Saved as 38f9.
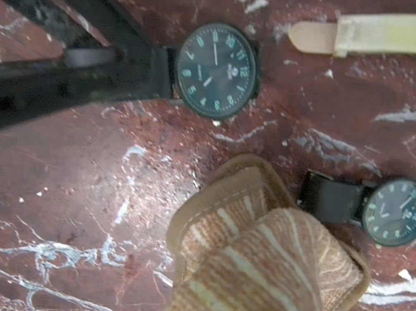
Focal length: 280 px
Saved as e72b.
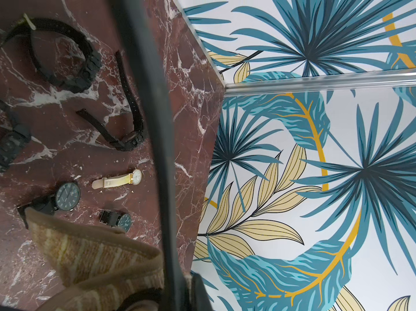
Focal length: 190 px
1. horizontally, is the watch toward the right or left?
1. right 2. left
2. left
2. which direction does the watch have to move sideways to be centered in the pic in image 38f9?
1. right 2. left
2. left
